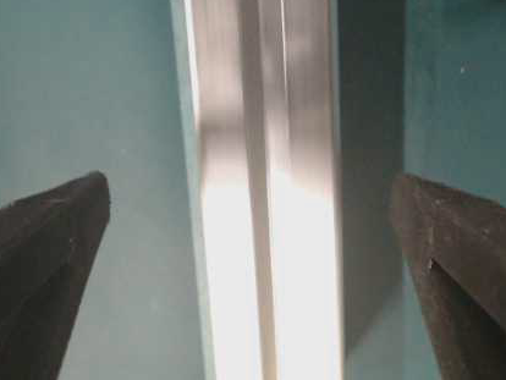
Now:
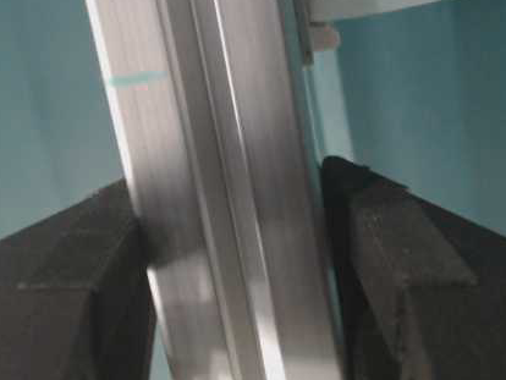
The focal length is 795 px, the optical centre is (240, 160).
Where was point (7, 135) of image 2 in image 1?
out of view
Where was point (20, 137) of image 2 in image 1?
out of view
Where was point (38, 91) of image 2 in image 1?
out of view
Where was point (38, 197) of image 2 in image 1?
out of view
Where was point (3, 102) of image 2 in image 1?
out of view
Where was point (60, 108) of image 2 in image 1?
out of view
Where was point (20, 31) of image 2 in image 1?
out of view
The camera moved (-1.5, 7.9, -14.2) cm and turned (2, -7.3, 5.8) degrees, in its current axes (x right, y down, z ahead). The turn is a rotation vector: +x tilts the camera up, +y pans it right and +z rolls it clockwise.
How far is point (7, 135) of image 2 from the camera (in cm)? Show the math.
In image 1: out of view, so can't triangulate
Depth by eye: about 40.5 cm
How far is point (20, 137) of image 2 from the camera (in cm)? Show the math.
In image 1: out of view, so can't triangulate
Depth by eye: about 40.5 cm
